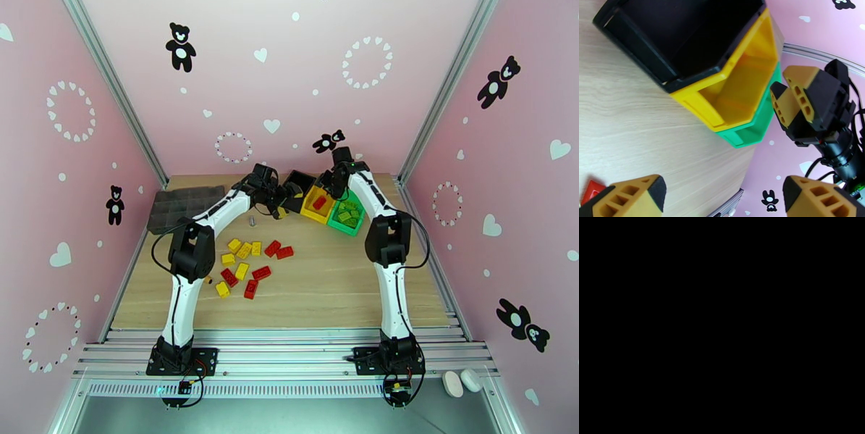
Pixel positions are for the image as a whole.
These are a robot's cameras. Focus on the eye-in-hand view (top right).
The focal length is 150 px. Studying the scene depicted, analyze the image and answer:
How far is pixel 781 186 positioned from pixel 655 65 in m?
0.711

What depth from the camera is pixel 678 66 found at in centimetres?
15.9

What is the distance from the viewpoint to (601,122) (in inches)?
4.80

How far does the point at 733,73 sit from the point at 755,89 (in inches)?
2.39

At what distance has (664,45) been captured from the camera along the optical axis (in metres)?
0.159

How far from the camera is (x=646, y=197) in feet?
0.203

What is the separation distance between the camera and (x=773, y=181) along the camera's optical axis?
62.9cm

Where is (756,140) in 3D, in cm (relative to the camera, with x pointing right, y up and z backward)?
(7.8, -6.7, -33.6)

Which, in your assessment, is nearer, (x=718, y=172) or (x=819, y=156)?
(x=718, y=172)

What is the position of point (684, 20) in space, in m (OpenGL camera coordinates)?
(-0.050, 0.120, -0.165)

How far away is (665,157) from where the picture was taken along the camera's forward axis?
220 millimetres

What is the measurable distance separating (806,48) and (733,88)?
46.3 centimetres

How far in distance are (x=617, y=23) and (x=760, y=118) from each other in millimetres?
339

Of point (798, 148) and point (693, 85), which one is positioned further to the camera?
point (798, 148)

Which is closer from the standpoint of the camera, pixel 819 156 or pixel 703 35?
pixel 703 35

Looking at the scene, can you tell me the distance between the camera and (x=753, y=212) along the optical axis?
0.673 metres

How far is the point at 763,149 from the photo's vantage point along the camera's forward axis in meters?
0.661

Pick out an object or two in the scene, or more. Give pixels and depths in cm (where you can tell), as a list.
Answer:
- black container (686, 35): 17.8 cm
- red lego (592, 189)
